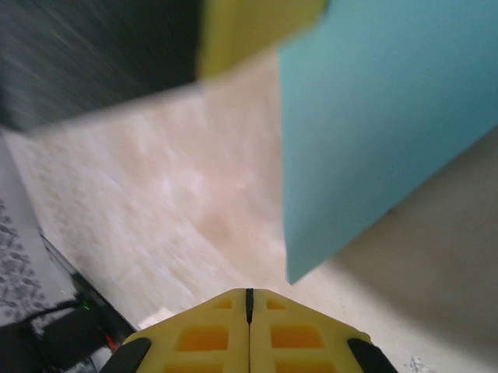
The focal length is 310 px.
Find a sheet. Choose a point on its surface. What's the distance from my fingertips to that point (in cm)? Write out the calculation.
Where the fingertips would meet: pixel (251, 305), depth: about 9.3 cm
Sheet: pixel (373, 116), depth: about 7.4 cm
Forward = object depth - fingertip depth = 7.4 - 9.3 = -1.9 cm
Right of the fingertips: about 3.0 cm
Down from the fingertips: about -5.3 cm
Straight-line distance = sqrt(forward^2 + right^2 + down^2) = sqrt((-1.9)^2 + 3.0^2 + (-5.3)^2) = 6.4 cm
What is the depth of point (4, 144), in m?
0.532
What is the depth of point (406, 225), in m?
0.078
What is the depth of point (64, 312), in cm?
39.4
